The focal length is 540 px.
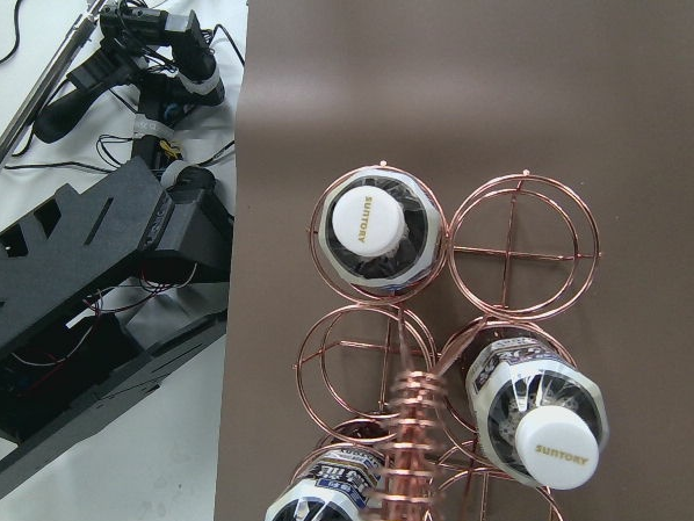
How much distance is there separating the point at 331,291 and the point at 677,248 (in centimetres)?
26.9

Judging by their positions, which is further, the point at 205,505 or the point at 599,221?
the point at 205,505

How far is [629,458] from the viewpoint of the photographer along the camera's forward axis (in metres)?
0.409

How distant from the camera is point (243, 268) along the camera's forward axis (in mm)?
474

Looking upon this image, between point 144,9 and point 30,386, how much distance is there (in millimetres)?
365

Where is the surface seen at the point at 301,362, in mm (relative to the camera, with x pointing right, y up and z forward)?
(-39, -87, 461)

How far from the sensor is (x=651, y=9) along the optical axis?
1.343 feet

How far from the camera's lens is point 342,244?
0.241 metres

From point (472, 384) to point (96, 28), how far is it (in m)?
0.578

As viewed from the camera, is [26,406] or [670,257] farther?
[26,406]

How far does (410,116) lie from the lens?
446mm

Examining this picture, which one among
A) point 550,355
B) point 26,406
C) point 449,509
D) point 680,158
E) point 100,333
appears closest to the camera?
point 550,355

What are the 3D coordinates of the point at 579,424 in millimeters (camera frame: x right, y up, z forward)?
(95, -67, 220)

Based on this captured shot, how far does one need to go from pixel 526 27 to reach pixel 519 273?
0.195 m

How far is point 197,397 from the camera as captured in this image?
0.590 meters

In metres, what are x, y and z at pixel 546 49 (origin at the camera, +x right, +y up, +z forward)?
(0.157, 0.166, 0.425)

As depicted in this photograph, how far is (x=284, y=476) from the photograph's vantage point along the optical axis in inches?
18.26

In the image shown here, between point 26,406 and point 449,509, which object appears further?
point 26,406

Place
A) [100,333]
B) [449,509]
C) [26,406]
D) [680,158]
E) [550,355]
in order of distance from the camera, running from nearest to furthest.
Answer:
[550,355], [680,158], [449,509], [26,406], [100,333]

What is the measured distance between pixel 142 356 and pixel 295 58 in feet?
0.927

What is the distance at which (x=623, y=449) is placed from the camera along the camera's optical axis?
410 millimetres

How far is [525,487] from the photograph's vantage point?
1.390ft

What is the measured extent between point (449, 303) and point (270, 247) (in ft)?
0.522
